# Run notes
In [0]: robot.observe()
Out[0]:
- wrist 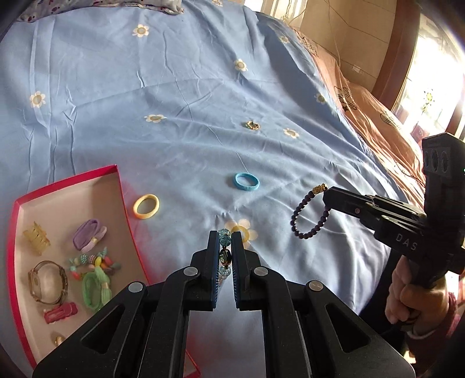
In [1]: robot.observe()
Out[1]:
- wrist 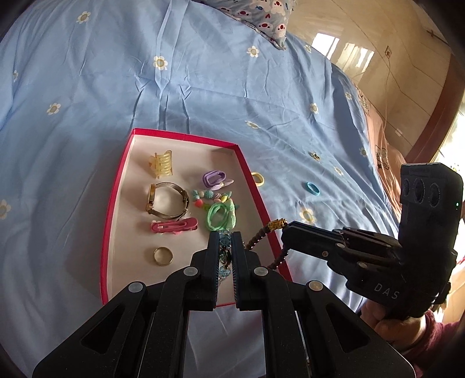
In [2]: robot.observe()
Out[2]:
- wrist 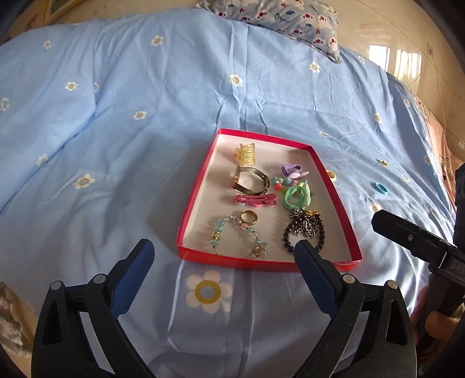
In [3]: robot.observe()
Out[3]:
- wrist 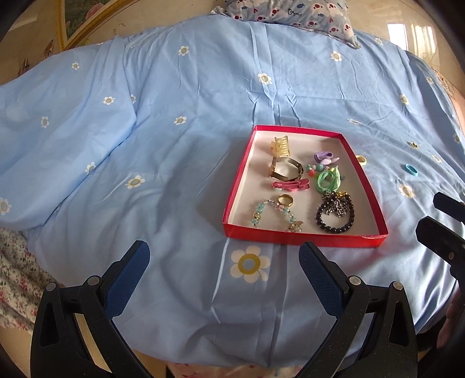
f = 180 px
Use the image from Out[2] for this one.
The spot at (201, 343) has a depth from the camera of 0.119 meters.
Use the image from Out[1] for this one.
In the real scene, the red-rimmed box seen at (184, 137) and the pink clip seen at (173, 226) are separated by 0.182 meters, point to point.
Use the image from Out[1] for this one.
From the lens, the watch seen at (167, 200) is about 0.243 meters away.
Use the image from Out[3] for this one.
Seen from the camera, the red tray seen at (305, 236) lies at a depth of 0.175 meters.
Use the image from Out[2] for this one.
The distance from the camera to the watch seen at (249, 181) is 0.286 meters.
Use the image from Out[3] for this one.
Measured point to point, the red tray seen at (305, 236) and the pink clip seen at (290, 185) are 0.101 meters apart.
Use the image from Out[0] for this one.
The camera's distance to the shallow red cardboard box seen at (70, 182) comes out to 0.195 meters.
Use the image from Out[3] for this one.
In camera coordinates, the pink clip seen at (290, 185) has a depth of 0.258 meters.
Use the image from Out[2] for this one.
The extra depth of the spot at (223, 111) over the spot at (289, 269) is 0.344 meters.
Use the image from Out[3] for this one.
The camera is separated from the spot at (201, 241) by 0.228 meters.
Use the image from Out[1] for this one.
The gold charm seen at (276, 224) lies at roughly 0.146 meters from the camera.
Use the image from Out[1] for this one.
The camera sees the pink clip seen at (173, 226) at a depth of 0.214 meters.
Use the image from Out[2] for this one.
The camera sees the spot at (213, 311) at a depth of 0.143 meters.
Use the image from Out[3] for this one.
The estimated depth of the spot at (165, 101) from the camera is 0.614 meters.
